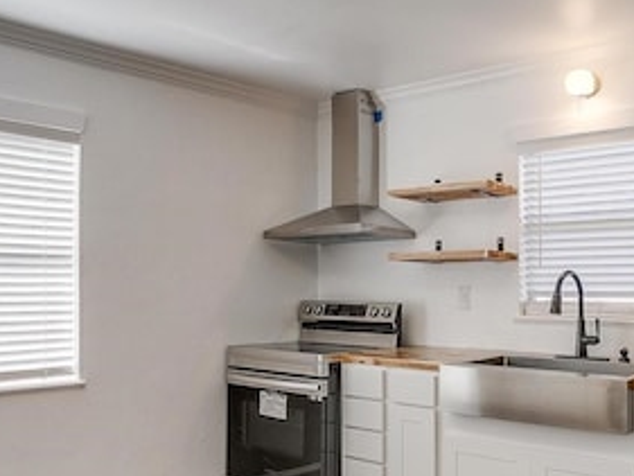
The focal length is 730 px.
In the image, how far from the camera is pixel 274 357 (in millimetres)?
3886

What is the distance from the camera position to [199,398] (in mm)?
4041

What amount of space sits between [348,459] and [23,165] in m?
2.09

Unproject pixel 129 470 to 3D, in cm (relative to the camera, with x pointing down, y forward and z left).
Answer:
(119, 371, 95)

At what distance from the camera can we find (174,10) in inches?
124

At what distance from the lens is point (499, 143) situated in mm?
3817

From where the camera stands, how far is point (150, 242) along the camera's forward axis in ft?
12.8

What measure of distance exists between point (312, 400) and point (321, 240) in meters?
1.15

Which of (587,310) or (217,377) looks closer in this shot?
(587,310)

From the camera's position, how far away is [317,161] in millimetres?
4783

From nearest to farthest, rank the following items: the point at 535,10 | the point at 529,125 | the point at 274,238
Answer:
the point at 535,10
the point at 529,125
the point at 274,238

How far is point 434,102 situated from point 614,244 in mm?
1336

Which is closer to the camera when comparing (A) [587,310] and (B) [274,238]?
(A) [587,310]

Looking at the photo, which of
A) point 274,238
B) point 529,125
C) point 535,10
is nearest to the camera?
point 535,10

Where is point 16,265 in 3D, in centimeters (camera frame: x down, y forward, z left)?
(13, 343, 136)

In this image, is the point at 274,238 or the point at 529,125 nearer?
the point at 529,125

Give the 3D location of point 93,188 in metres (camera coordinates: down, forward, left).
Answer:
(-0.23, 3.69, 1.08)

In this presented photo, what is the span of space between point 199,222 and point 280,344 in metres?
0.89

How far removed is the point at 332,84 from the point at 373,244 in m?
0.97

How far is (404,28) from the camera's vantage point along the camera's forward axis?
10.7 ft

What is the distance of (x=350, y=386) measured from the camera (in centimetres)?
367

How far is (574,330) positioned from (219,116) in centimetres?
227

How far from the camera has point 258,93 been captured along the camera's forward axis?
439 centimetres
